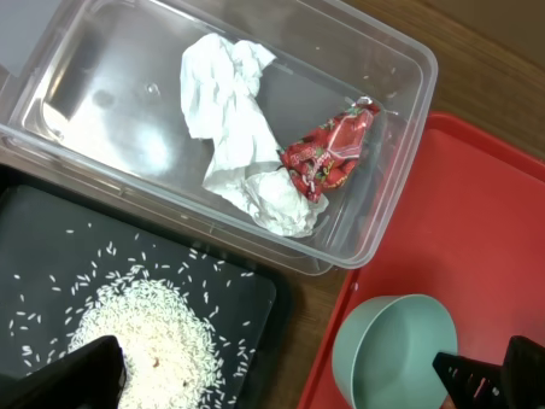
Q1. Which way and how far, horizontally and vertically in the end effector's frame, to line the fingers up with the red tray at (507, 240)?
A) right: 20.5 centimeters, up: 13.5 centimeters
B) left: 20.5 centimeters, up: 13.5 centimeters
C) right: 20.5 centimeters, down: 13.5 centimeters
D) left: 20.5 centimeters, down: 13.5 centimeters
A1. C

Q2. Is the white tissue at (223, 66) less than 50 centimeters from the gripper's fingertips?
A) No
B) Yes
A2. B

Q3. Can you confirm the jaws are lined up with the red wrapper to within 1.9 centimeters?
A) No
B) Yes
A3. A

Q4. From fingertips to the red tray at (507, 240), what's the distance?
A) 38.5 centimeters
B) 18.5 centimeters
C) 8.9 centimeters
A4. A

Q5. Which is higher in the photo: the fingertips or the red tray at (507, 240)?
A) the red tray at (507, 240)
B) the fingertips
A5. A

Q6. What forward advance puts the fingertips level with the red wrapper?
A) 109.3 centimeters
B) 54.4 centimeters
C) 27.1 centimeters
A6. C

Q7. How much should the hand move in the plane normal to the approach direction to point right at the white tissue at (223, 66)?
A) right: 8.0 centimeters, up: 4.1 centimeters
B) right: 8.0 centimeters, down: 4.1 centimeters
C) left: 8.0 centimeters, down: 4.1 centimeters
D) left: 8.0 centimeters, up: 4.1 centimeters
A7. D

